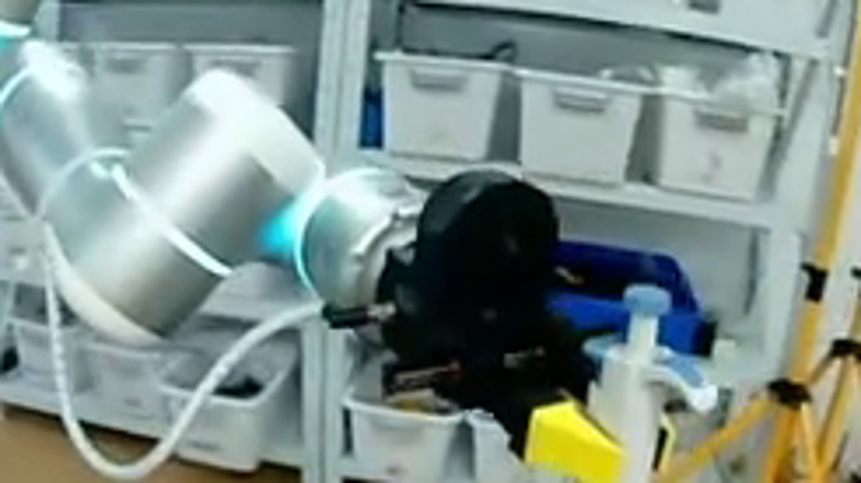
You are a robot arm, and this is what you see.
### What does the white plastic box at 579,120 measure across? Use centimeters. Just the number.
25

